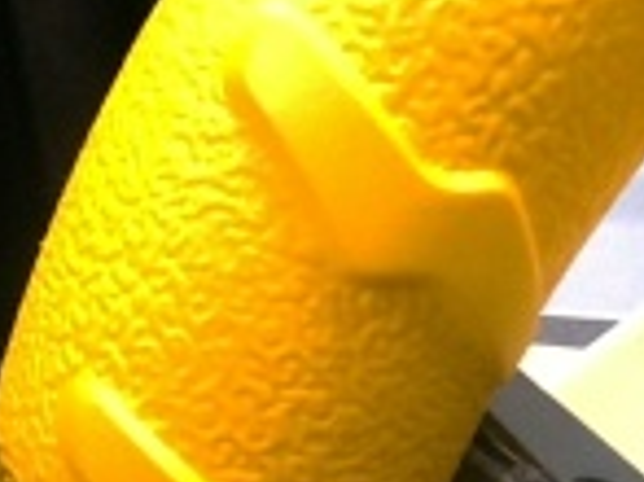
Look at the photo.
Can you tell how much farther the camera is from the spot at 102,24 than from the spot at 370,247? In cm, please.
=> about 139.4 cm
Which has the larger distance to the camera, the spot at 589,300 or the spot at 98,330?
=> the spot at 589,300
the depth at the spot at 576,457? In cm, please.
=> about 8.3 cm
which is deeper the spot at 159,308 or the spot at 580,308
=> the spot at 580,308
